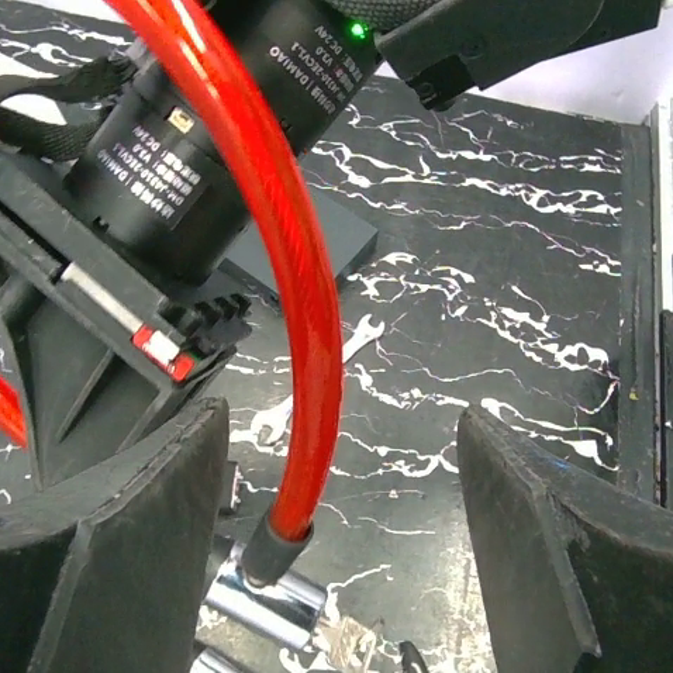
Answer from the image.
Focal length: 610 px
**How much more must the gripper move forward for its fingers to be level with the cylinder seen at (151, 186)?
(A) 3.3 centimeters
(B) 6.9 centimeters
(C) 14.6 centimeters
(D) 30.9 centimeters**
(B)

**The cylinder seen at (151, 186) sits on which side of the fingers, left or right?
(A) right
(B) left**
(B)

